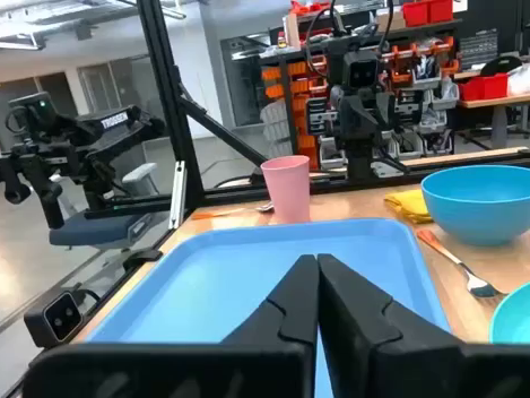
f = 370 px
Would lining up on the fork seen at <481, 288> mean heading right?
yes
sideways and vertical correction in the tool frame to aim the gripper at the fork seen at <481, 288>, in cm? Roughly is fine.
right by 20 / down by 15
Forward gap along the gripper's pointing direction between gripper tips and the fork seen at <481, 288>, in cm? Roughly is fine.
22
